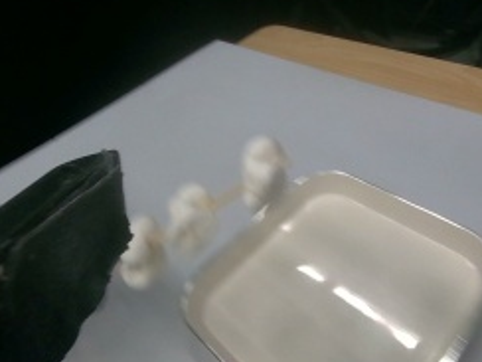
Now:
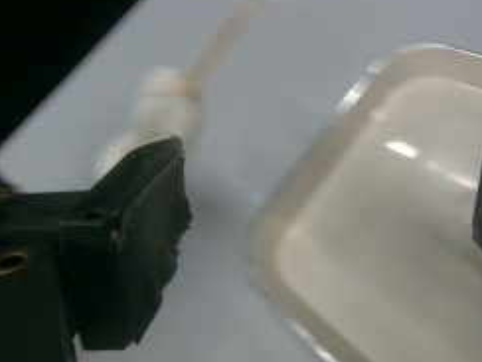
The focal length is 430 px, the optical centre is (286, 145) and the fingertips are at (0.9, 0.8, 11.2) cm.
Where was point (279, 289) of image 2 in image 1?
[205, 334]
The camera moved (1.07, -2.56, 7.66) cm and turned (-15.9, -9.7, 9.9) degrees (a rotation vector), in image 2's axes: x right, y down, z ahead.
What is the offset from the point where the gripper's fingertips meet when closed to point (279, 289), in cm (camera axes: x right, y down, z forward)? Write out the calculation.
Match in image 1: (205, 334)
Lens distortion: small
Without the rotation = (205, 334) rotated by (15.9, 9.7, -9.9) degrees = (303, 207)
Shift in y = 207 - 289 = -82 px
Pixels from centre = 207 - 145 = 62 px
Depth = (focal length * move down - pixels from centre * move ahead) / shift = (430 * (-2.56) - 62 * 7.66) / (-82) = (-1100.8 - 474.92) / (-82) = -1575.72 / (-82) = 19.2 cm
Right of the camera = (x - centre x) * depth / focal length = (279 - 286) * 19.2 / 430 = -0.3 cm
Down from the camera = (y - centre y) * depth / focal length = (289 - 145) * 19.2 / 430 = 6.4 cm
Offset = (right, down, depth) - fingertips = (-0.3, 6.4, 19.2) - (0.9, 0.8, 11.2) = (-1.2, 5.6, 8.0) cm
Between the fingers? no
